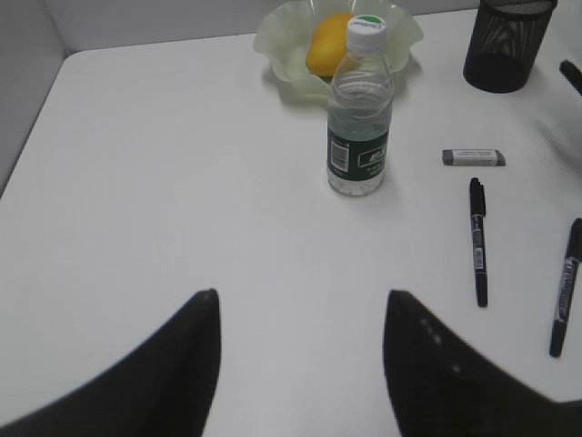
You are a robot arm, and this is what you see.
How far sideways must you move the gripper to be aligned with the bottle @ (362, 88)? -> right 54 millimetres
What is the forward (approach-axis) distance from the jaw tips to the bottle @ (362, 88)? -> 277 millimetres
